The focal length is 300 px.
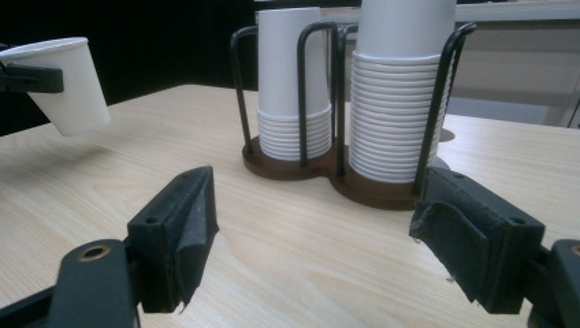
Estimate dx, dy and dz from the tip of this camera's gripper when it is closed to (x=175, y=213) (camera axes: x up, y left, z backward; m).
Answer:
(-0.003, 0.036, 0.043)

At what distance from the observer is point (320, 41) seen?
10.27 inches

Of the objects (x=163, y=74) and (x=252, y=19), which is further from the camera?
(x=163, y=74)

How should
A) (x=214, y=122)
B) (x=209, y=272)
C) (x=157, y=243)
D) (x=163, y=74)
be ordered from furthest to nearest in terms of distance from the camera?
1. (x=163, y=74)
2. (x=214, y=122)
3. (x=209, y=272)
4. (x=157, y=243)

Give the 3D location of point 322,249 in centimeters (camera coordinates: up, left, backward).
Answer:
(-5.8, -2.3, -20.3)

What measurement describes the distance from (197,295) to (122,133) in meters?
0.330

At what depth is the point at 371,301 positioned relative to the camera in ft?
0.544

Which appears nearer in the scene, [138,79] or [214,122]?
[214,122]

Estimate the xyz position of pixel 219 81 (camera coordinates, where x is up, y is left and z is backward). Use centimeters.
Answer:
(46.2, 38.1, -162.9)

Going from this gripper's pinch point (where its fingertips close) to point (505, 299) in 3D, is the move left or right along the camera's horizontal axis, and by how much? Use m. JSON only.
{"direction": "right", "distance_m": 0.042}

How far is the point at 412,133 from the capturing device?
8.80 inches

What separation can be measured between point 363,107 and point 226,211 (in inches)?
5.50

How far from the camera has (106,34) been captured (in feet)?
4.423

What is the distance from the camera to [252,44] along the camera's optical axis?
1.464m

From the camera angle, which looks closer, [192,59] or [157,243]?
[157,243]

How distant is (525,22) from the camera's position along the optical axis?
4.064 feet

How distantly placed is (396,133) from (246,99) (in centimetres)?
36.5

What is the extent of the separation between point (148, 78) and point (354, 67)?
1.571m

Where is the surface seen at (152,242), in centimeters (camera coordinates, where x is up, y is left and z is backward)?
(-1.7, 3.0, -6.4)

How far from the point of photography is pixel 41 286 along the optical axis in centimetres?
19.0

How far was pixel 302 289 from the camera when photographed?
0.177 metres

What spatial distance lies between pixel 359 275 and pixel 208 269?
0.096 metres

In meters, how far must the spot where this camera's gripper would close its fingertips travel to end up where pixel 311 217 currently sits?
0.126

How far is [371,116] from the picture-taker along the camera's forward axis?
22.9 centimetres

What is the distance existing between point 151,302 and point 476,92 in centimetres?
172.9

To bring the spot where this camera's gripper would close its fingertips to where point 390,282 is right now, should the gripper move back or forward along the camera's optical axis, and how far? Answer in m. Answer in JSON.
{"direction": "forward", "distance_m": 0.064}

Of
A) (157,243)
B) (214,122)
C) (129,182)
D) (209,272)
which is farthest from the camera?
(214,122)
